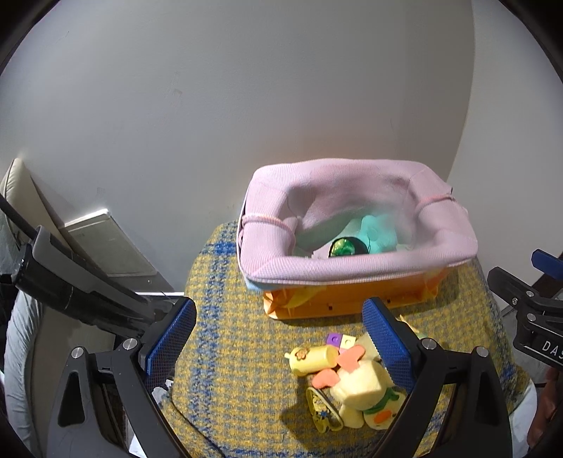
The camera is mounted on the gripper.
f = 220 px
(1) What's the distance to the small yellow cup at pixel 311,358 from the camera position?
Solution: 9.3 inches.
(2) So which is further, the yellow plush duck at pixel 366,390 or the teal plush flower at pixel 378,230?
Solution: The teal plush flower.
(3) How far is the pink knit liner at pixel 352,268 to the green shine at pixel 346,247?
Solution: 5.4 inches.
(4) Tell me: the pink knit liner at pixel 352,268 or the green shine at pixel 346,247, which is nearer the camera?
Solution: The pink knit liner.
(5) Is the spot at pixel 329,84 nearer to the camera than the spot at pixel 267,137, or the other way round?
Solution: The spot at pixel 329,84.
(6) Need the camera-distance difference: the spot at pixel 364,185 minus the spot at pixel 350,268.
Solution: 4.6 inches.
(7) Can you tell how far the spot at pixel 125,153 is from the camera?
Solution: 12.6 inches.
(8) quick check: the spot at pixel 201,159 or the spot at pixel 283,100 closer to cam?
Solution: The spot at pixel 283,100.
